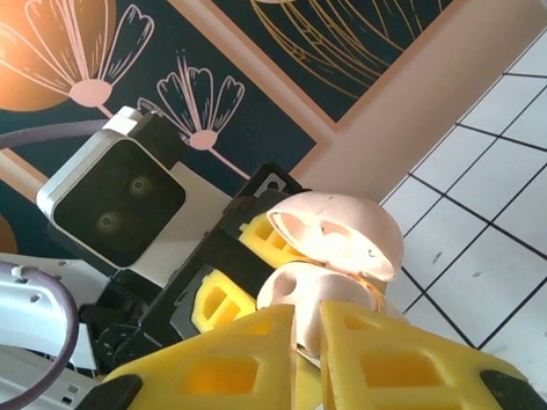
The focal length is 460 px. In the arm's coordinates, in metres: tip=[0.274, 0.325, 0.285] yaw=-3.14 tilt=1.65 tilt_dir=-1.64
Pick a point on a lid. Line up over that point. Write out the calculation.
Lid: at (349, 233)
Where the gripper would land: below the picture
Gap right in the picture ≈ 0.011 m
Gap up in the picture ≈ 0.031 m
Picture right, in the arm's axes = (cos(yaw), sin(yaw)) = (cos(-3.14), sin(-3.14)) = (-1.000, -0.002)
Picture up, in the arm's axes = (-sin(yaw), cos(yaw)) = (0.002, -1.000)
Move = gap right × picture right + gap up × picture up = 0.011 × (-1.000, -0.002) + 0.031 × (0.002, -1.000) = (-0.011, -0.031) m
Target = tip + move = (0.274, 0.325) + (-0.011, -0.031) = (0.263, 0.294) m
Distance to move = √((-0.011)² + (-0.031)²) = 0.033 m
Lined up already (within 0.02 m)? 0.033 ≥ 0.02, so no
